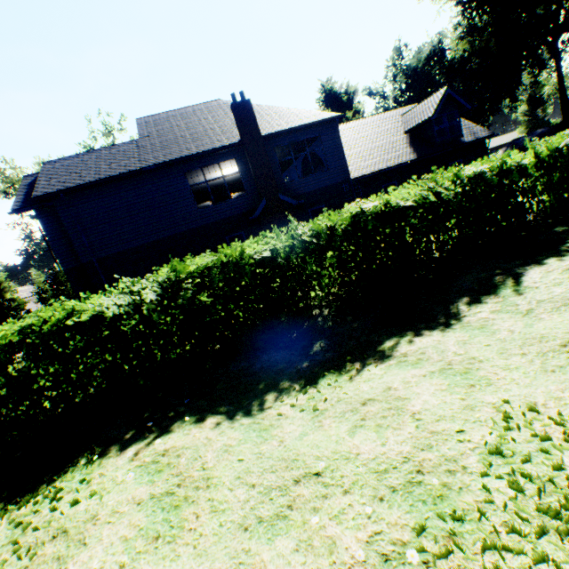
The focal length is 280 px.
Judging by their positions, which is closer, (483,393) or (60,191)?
(483,393)

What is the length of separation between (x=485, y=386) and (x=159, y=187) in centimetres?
1543

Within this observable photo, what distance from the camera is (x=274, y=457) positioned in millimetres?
3617

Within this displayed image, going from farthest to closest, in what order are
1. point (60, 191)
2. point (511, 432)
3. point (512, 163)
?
point (60, 191) > point (512, 163) > point (511, 432)

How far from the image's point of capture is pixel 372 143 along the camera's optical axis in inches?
752

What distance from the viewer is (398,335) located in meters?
5.44

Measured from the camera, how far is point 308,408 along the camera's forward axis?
173 inches

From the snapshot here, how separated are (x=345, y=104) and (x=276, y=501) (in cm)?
6009

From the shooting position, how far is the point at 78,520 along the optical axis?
3.37m

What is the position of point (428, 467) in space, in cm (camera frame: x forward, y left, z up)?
(280, -142, -180)

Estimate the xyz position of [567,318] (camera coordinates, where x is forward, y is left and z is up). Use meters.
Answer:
(4.42, -4.40, -0.53)

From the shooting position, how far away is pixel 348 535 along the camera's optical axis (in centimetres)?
250

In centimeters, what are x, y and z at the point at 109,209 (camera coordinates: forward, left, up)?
(1413, 868, 373)

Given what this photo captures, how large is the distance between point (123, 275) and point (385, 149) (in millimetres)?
17397

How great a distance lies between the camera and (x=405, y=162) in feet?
57.0

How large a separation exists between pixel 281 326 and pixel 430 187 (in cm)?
571

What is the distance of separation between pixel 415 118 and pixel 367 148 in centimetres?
390

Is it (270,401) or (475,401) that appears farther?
(270,401)

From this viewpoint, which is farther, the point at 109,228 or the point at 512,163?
the point at 109,228

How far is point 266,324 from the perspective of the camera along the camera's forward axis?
6566 millimetres

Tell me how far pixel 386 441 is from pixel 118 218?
607 inches

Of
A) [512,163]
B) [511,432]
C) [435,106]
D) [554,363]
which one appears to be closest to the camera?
[511,432]

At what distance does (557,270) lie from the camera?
548 centimetres
